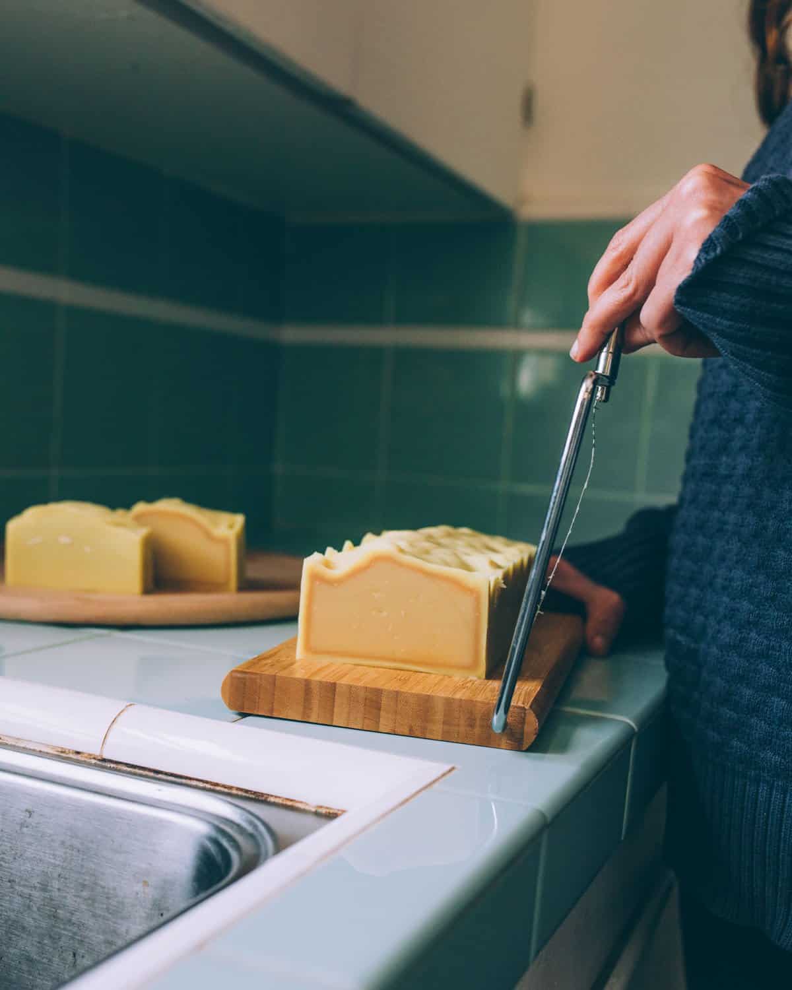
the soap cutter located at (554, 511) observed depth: 29.2 inches
